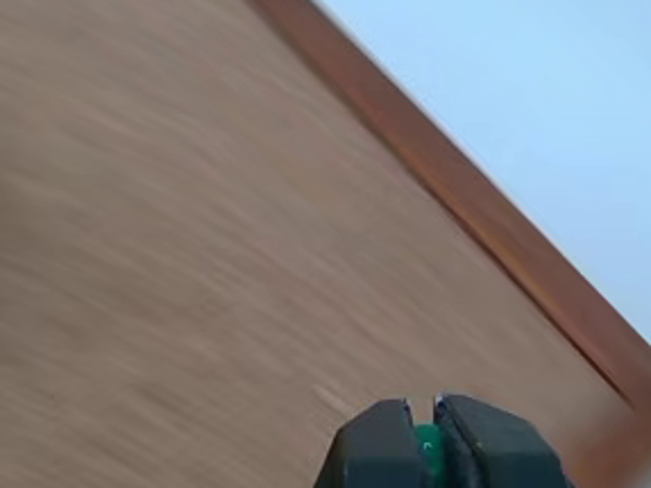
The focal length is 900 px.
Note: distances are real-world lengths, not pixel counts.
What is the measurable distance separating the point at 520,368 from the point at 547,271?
34 millimetres

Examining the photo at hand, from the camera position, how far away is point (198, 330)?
18.6cm

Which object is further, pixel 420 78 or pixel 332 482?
pixel 420 78

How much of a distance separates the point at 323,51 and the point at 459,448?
191 mm

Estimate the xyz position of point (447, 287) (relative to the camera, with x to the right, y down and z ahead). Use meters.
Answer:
(0.030, 0.011, 0.218)

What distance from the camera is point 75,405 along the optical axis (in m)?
0.166

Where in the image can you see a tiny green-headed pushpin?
[429, 450]

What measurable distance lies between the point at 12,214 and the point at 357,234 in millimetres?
79

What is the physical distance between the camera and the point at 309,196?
0.726ft

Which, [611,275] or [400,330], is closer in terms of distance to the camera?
[400,330]

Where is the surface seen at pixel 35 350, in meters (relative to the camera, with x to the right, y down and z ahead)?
(-0.056, 0.021, 0.171)

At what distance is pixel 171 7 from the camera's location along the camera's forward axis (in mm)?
249

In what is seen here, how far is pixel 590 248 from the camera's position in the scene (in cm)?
25.1

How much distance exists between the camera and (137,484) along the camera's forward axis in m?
0.160

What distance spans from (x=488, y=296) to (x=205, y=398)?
0.081 meters

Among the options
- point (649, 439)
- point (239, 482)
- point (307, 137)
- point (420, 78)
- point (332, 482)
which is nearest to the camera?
point (332, 482)

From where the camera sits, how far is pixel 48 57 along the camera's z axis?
0.726 ft

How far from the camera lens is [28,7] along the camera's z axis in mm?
231
